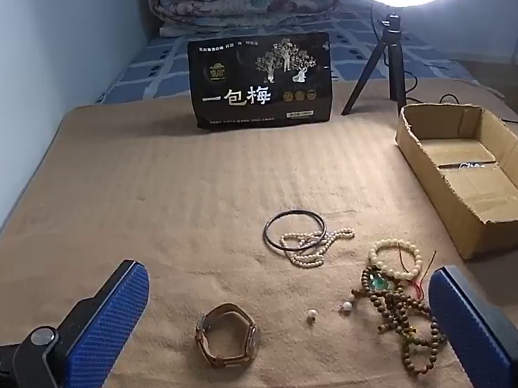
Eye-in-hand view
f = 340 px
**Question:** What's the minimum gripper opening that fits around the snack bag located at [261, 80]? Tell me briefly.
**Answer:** About 152 mm, judging by the image.

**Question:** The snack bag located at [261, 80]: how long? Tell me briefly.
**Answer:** That's around 235 mm.

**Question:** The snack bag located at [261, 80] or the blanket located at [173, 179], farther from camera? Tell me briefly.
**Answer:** Probably the snack bag.

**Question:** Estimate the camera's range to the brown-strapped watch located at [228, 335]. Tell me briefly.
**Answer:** Somewhere near 286 mm.

